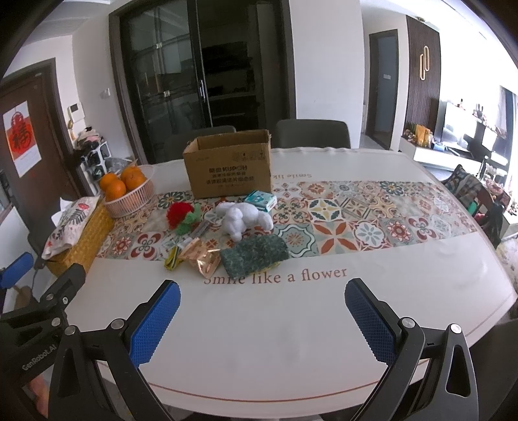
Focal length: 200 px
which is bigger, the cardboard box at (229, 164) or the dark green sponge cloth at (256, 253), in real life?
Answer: the cardboard box
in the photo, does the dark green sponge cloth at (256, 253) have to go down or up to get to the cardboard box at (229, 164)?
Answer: up
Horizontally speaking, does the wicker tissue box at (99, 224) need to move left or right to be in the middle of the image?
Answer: right
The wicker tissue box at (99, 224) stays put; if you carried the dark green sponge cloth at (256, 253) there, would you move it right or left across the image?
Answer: left
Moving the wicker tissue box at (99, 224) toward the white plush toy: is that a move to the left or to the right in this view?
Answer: right
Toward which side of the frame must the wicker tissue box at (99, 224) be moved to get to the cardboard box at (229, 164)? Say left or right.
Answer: right
